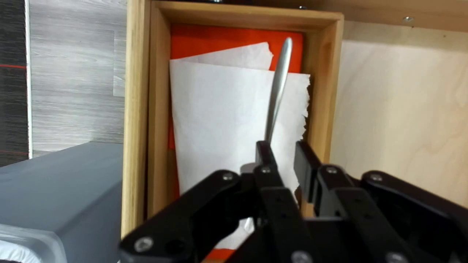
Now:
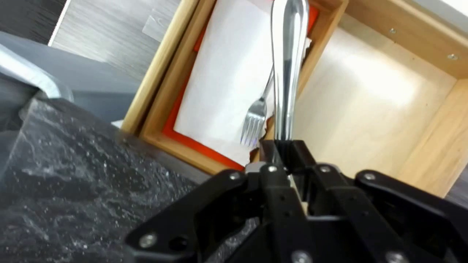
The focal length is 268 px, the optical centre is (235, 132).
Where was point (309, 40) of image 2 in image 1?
[306, 75]
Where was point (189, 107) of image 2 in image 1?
hidden
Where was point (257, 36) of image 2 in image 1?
[241, 98]
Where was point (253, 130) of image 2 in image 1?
hidden
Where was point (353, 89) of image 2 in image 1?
[384, 104]
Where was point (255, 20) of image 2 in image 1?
[230, 81]
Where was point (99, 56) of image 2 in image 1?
[82, 137]
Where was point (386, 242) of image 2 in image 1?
on the gripper
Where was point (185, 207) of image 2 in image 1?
on the gripper
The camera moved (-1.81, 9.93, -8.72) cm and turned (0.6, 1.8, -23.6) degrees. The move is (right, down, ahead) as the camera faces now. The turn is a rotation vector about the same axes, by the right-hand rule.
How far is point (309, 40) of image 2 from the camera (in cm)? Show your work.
Match in image 1: (306, 75)
Lens distortion: small
Without the rotation = (306, 75) rotated by (-0.6, -1.8, 23.6) degrees = (313, 109)
Shift in y = 109 - 40 = 69 px
Pixels from centre = 109 - 132 = -23 px
Depth = (focal length * move down - pixels from centre * move ahead) / shift = (268 * 9.93 - (-23) * (-8.72)) / 69 = (2661.24 - 200.56) / 69 = 2460.68 / 69 = 35.7 cm
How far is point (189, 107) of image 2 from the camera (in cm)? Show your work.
Match in image 1: hidden, so can't triangulate
Depth ~ 36.8 cm
